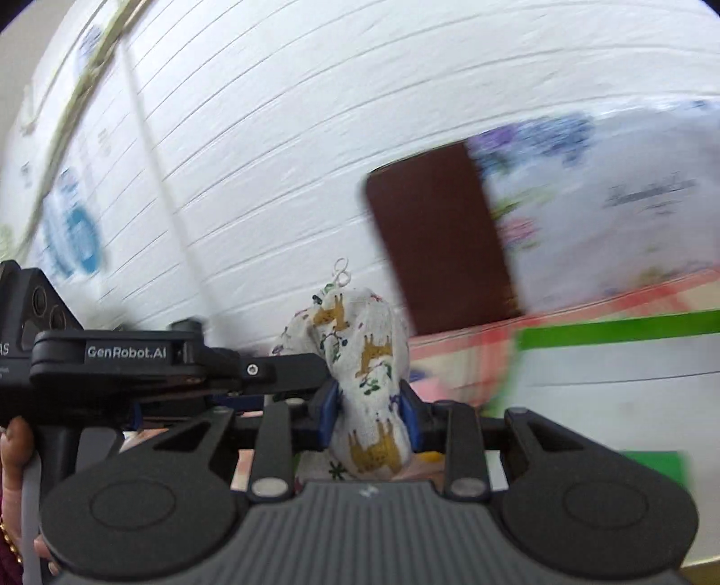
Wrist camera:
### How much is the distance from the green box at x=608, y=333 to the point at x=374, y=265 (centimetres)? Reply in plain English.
The distance separating the green box at x=608, y=333 and the point at x=374, y=265 is roughly 33.3 centimetres.

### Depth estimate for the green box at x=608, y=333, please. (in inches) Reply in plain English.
In camera coordinates, the green box at x=608, y=333 has a depth of 9.1 inches.

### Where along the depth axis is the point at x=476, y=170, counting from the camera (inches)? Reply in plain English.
From where the picture was taken, the point at x=476, y=170 is about 14.6 inches away.

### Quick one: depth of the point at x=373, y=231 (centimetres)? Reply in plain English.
In this image, the depth of the point at x=373, y=231 is roughly 46.4 centimetres.

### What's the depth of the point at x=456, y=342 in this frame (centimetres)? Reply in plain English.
The point at x=456, y=342 appears at a camera distance of 42.9 centimetres.

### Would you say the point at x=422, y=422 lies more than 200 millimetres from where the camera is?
no

